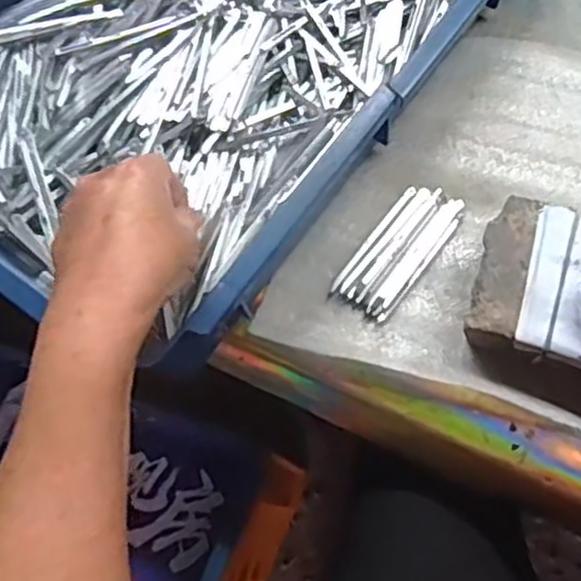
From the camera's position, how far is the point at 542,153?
1.521 ft

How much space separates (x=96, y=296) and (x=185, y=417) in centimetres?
39.7

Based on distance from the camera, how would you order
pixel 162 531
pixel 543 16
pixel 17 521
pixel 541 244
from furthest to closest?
1. pixel 162 531
2. pixel 543 16
3. pixel 541 244
4. pixel 17 521

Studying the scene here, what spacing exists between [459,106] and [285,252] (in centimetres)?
16.0

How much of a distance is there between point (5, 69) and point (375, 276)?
274 millimetres

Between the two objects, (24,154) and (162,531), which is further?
(162,531)

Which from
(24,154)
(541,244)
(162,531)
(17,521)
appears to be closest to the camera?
(17,521)

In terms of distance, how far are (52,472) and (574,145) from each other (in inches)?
14.15

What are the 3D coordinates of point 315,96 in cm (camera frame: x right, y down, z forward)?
(1.6, -13.0, 46.9)

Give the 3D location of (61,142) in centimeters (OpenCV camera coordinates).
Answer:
(-13.9, -9.4, 46.4)

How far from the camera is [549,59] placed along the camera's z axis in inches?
19.04

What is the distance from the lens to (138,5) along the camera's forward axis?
0.484 metres

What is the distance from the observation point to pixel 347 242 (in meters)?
0.473

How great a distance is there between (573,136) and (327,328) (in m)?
0.211

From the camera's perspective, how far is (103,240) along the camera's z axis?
1.156ft

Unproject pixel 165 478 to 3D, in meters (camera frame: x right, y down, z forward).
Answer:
(-0.108, 0.165, 0.713)

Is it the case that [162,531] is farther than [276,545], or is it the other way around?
[276,545]

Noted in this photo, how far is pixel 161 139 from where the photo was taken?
18.06 inches

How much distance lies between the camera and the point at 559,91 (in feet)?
1.554

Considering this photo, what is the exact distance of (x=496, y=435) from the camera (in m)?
0.431

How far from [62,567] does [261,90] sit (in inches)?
11.83

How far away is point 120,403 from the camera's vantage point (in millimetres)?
335
